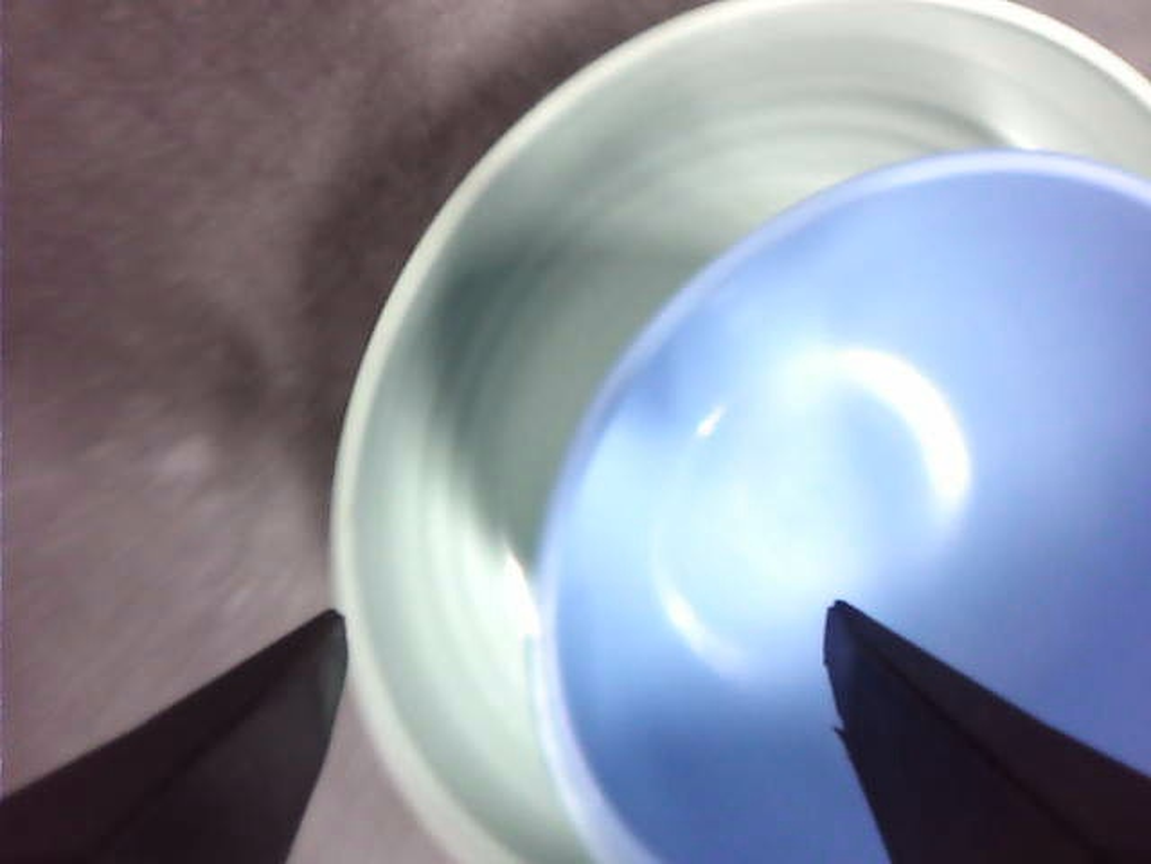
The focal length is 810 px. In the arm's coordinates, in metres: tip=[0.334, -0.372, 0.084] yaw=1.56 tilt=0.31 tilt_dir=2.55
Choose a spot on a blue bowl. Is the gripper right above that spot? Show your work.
Blue bowl: pixel (847, 542)
Spot straight below the gripper: (575, 592)
Offset right in the picture ≈ 0.068 m
Offset up in the picture ≈ -0.002 m
Picture right, in the arm's axes = (cos(yaw), sin(yaw)) = (cos(1.56), sin(1.56)) = (0.011, 1.000)
Picture up, in the arm's axes = (-sin(yaw), cos(yaw)) = (-1.000, 0.011)
Move = offset right * picture right + offset up * picture up = 0.068 * (0.011, 1.000) + (-0.002) * (-1.000, 0.011) = (0.003, 0.068) m
New position = tip + move = (0.334, -0.372) + (0.003, 0.068) = (0.337, -0.304) m
Length of the move = sqrt(0.003^2 + 0.068^2) = 0.068 m
Lined up (within 0.02 m)? 0.068 >= 0.02, so no
